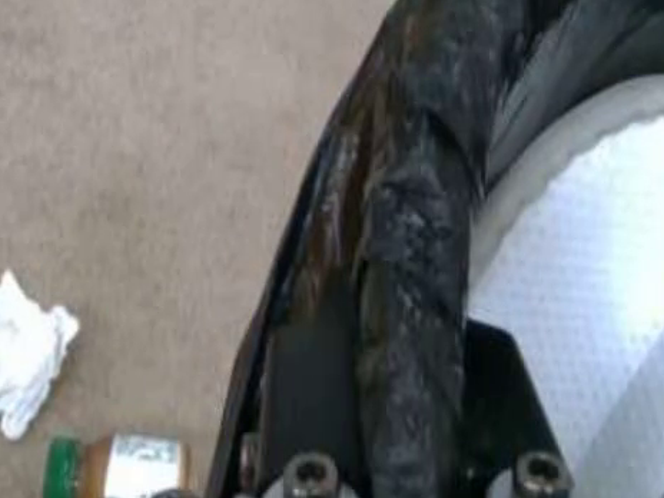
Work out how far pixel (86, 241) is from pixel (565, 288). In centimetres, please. It comes to 49.6cm.
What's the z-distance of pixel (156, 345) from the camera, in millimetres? It's 561mm away.
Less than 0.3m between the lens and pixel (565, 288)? yes
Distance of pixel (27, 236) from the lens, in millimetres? It's roughly 581mm from the lens.
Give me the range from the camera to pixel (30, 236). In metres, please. Close to 0.582m.
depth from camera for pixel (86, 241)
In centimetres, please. 59.8cm or so.
